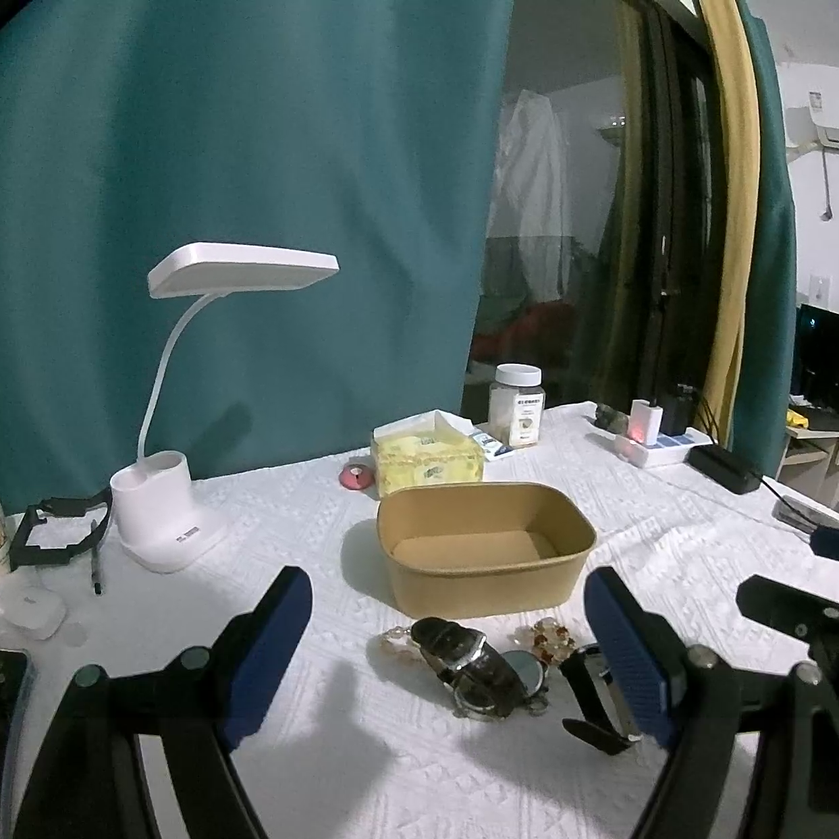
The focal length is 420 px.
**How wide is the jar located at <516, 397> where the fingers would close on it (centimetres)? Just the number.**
7.9

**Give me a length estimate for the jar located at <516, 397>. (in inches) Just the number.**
4.7

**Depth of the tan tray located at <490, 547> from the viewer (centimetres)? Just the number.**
37.3

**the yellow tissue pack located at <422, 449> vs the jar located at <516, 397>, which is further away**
jar

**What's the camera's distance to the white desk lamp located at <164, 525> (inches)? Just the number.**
12.9

